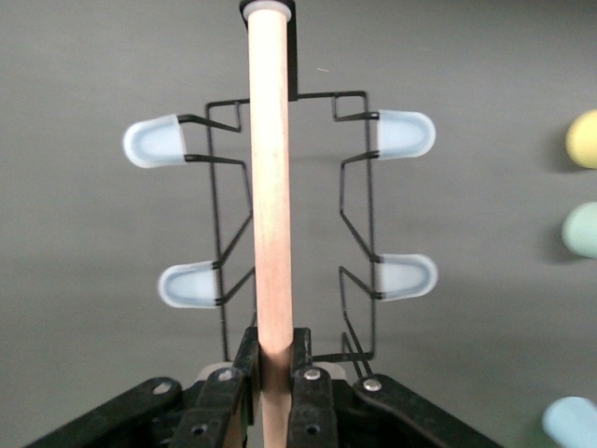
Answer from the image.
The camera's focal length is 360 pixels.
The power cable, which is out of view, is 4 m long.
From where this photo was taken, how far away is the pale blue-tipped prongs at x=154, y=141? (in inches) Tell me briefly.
Somewhere near 6.0 in.
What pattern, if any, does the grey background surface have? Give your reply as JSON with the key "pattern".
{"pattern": "plain"}
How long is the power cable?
The power cable is 4 m long.
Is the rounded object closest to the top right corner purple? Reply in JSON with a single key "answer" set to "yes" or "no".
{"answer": "no"}
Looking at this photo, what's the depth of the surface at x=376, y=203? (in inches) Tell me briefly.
The surface at x=376, y=203 sits about 19.0 in away.
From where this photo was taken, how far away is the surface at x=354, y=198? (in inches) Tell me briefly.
It's roughly 19.0 in from the lens.
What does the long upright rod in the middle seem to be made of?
The rod seems to be made of wood.
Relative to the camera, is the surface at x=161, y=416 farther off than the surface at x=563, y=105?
no
